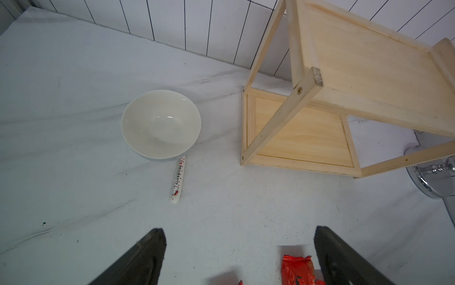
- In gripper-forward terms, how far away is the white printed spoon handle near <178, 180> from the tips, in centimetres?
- 16.2 cm.
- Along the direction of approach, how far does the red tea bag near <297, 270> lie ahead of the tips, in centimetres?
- 8.4 cm.
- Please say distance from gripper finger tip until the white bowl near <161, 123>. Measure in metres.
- 0.272 m.
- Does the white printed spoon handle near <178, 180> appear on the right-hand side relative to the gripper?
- No.
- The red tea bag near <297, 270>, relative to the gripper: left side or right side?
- Right.
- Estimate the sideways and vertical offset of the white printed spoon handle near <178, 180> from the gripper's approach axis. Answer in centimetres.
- Left 10.1 cm, down 9.4 cm.
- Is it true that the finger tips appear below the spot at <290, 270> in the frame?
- No.
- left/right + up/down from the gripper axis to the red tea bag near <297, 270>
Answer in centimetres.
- Right 10.3 cm, down 20.7 cm.
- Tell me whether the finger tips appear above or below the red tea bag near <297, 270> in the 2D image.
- Above.
